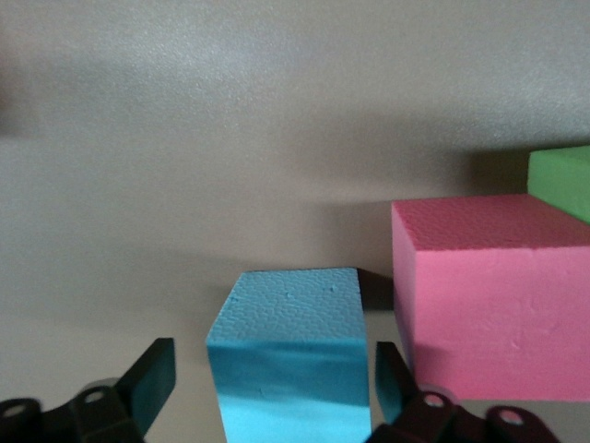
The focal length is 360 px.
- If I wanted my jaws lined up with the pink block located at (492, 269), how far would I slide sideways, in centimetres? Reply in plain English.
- The lateral shift required before the jaws line up with the pink block located at (492, 269) is 7.2 cm right.
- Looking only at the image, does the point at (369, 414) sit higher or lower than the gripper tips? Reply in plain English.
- The point at (369, 414) is lower in the image.
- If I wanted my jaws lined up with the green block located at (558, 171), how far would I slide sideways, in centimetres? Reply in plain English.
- The lateral shift required before the jaws line up with the green block located at (558, 171) is 11.3 cm right.
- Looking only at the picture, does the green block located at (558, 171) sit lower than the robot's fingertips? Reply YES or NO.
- NO.
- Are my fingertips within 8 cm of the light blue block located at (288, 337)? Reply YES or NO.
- YES
